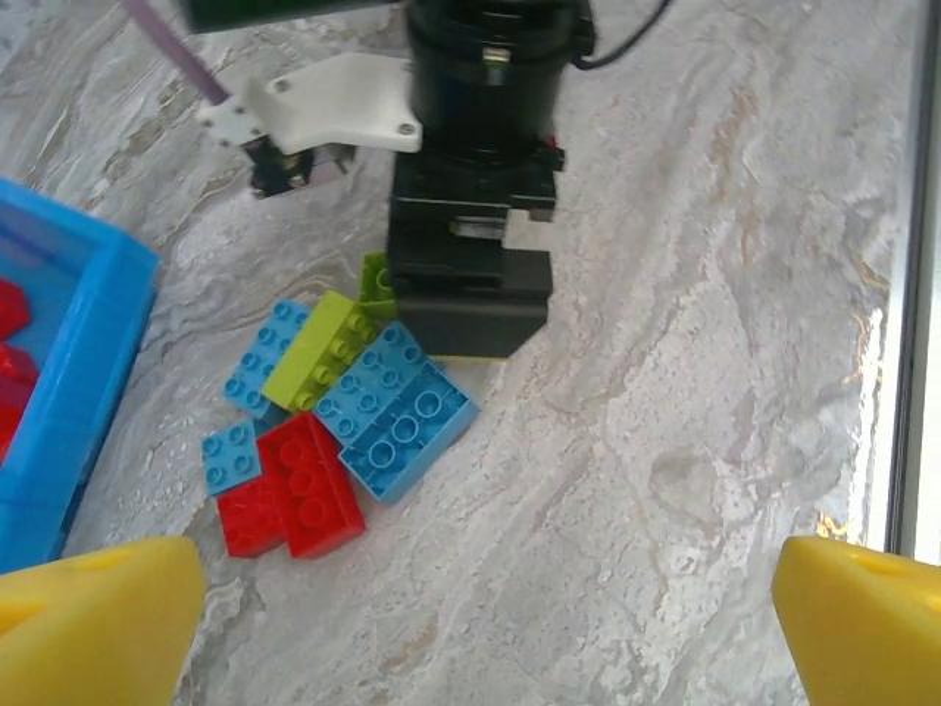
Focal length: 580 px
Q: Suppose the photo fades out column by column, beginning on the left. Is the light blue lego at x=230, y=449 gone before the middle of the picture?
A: yes
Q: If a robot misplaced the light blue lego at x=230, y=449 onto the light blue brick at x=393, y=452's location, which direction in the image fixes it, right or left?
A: left
